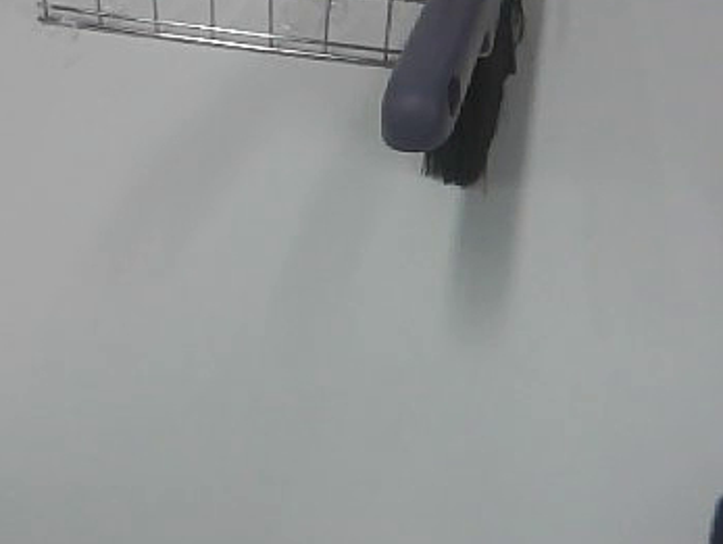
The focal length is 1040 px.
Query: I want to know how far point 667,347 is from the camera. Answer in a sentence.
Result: That's 49.7 centimeters.
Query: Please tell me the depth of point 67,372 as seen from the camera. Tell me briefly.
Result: Depth: 46.4 centimeters.
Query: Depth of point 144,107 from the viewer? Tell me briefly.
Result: About 61.5 centimeters.
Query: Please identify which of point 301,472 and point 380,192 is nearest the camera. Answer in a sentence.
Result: Pretty sure it's point 301,472.
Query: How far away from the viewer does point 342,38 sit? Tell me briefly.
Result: Approximately 68.4 centimeters.
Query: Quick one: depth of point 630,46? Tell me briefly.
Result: Approximately 69.3 centimeters.
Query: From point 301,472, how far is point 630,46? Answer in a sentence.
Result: That's roughly 40.2 centimeters.
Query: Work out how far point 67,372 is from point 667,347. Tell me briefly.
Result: Just about 27.9 centimeters.
